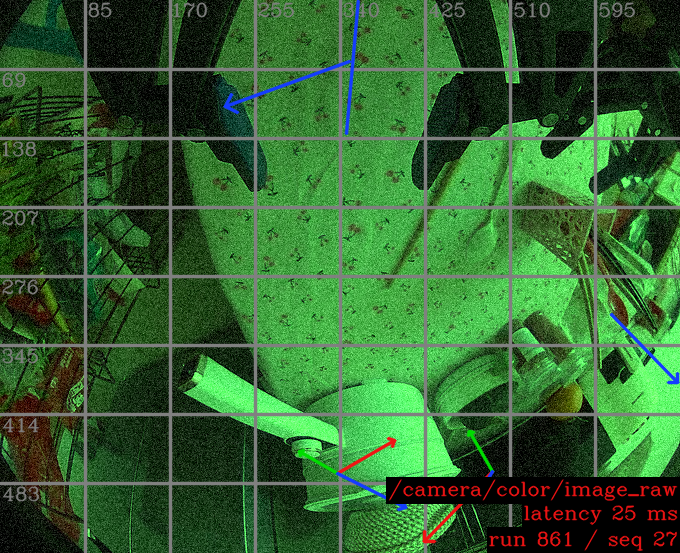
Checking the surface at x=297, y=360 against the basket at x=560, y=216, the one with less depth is the basket at x=560, y=216.
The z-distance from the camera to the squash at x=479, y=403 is 334 mm.
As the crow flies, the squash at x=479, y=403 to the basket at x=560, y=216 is 315 mm.
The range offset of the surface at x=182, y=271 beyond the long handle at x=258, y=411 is 354 mm.
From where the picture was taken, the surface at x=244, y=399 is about 201 mm away.
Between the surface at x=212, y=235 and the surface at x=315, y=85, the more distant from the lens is the surface at x=212, y=235.
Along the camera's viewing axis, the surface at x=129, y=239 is 260 mm out.
